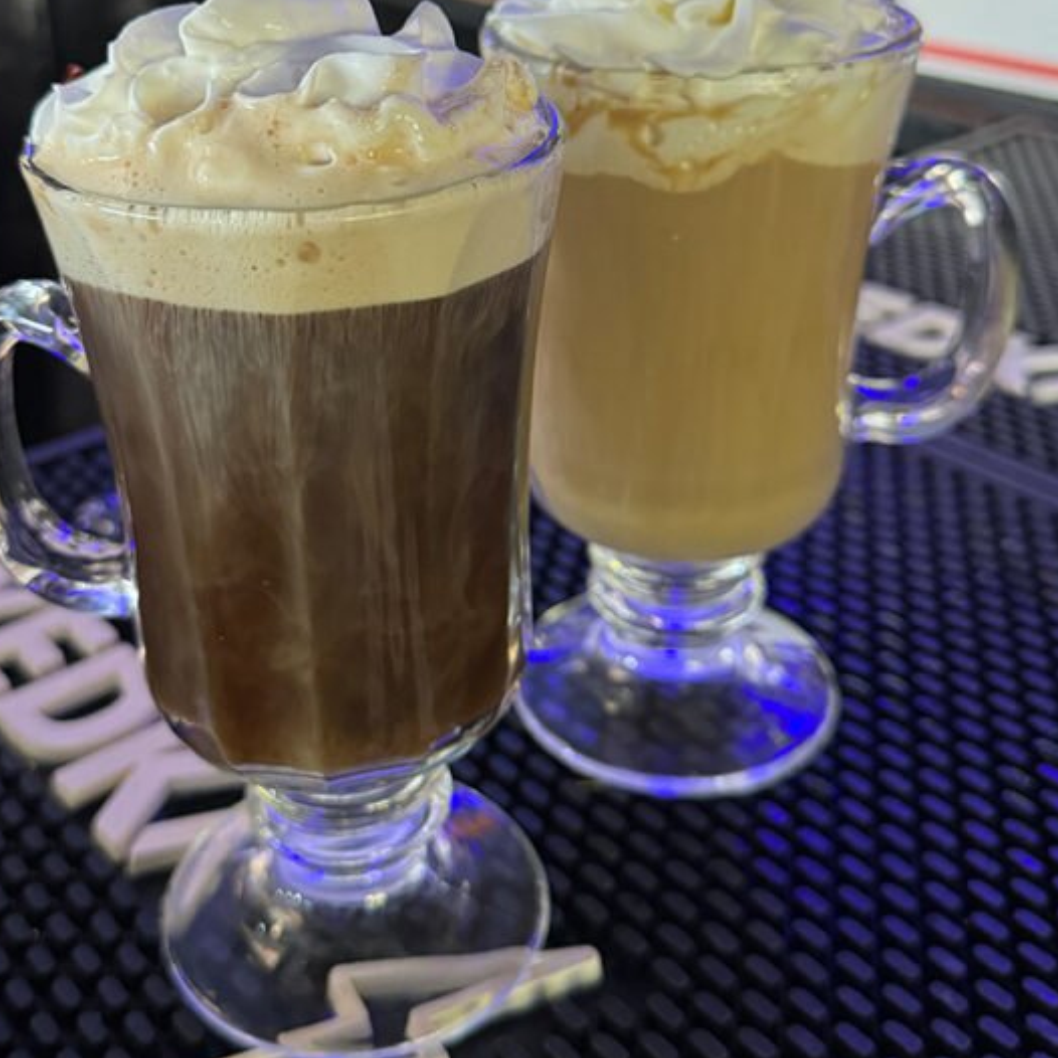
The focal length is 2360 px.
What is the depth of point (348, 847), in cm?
41.9
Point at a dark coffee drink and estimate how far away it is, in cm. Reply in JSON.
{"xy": [312, 363], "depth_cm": 37.2}
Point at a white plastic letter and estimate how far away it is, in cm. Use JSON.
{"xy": [67, 704], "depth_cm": 46.3}
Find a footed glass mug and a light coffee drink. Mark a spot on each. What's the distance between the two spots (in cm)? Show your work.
Footed glass mug: at (302, 550), depth ≈ 38.7 cm
Light coffee drink: at (713, 328), depth ≈ 44.0 cm
Gap across the image ≈ 8.2 cm
Depth gap = 44.0 − 38.7 = 5.3 cm
Distance = √(gap across the image² + depth gap²) = √(8.2² + 5.3²) = 9.8 cm
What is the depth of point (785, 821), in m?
0.430
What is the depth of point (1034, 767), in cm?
44.0
